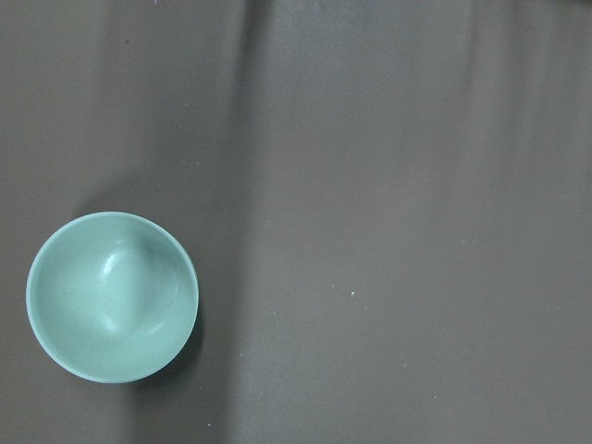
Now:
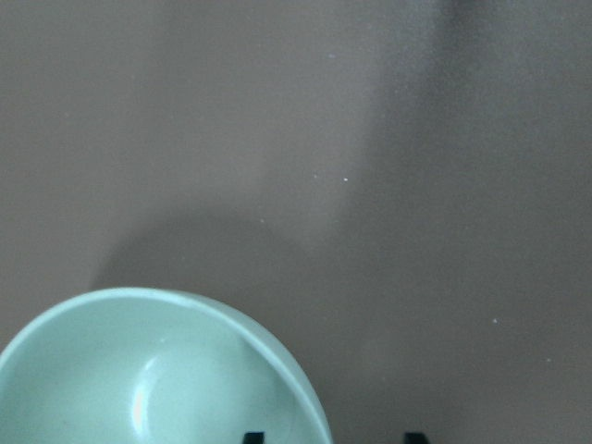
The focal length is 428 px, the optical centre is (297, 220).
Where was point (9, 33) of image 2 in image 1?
[5, 92]
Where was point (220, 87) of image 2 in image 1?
[132, 120]
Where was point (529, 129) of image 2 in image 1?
[276, 137]
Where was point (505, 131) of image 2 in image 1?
[266, 138]
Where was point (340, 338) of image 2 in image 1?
[201, 238]
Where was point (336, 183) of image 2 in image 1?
[193, 165]
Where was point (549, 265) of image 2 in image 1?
[289, 195]
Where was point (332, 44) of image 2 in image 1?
[187, 99]
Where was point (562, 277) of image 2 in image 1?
[294, 200]
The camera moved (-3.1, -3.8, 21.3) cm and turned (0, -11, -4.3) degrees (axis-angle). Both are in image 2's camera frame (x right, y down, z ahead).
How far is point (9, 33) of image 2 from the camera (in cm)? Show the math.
Same point in image 1: (5, 92)
Lens distortion: small
With the camera's turn undone = (5, 92) rotated by (0, 11, 4.3) degrees = (122, 88)
Shift in x = 122 − 9 = 113 px
Pixels from centre = 122 − 297 = -175 px
Depth = (focal length × move right − pixels from centre × move ahead) ÷ shift = (428 × (-3.1) − (-175) × 21.3) ÷ 113 = (-1326.8 − (-3727.5)) ÷ 113 = 2400.7 ÷ 113 = 21.2 cm
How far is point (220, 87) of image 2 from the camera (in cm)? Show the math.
Same point in image 1: (132, 120)
Lens distortion: small
With the camera's turn undone = (132, 120) rotated by (0, 11, 4.3) degrees = (228, 117)
Shift in y = 117 − 87 = 30 px
Pixels from centre = 117 − 220 = -103 px
Depth = (focal length × move down − pixels from centre × move ahead) ÷ shift = (428 × (-3.8) − (-103) × 21.3) ÷ 30 = (-1626.4 − (-2193.9)) ÷ 30 = 567.5 ÷ 30 = 18.9 cm
